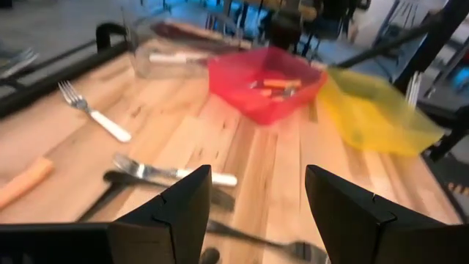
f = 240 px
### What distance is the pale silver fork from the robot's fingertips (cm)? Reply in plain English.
Looks like 40.1 centimeters.

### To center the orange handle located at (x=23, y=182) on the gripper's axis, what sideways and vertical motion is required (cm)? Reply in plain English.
It's 24.5 centimeters to the left and 8.3 centimeters down.

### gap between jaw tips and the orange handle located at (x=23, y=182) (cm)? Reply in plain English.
I'd put it at 28.8 centimeters.

